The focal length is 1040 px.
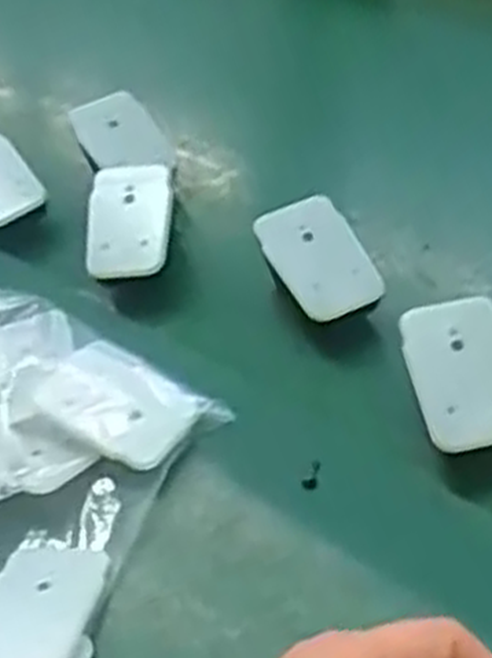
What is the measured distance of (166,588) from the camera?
40.5 centimetres

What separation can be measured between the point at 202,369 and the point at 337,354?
6.9cm

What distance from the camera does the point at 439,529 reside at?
0.40 m

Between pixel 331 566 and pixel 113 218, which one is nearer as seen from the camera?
pixel 331 566

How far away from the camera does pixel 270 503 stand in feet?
1.40

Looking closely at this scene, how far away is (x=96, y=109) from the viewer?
23.38 inches

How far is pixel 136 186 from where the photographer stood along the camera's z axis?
544mm

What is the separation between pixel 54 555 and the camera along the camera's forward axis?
0.43 metres

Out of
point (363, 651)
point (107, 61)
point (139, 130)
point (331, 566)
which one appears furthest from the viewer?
point (107, 61)

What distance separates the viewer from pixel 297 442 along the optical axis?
455 mm

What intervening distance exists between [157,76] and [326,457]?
0.59 m

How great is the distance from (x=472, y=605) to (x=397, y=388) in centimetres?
11.8

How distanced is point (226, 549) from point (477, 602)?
10.1 centimetres

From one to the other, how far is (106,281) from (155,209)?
4.4cm

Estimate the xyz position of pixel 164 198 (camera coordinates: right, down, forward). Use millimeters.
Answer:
(-41, -66, 545)

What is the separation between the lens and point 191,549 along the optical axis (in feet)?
1.36

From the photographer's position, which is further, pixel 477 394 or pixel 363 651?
pixel 477 394

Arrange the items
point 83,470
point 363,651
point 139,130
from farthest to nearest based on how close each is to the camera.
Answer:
point 139,130 > point 83,470 > point 363,651

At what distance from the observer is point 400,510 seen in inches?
16.24

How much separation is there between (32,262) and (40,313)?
0.11 meters

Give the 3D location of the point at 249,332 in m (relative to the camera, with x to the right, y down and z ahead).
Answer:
(0.002, 0.002, 0.528)

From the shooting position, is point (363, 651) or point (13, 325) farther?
point (13, 325)

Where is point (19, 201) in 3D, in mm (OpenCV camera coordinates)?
(-122, -69, 584)
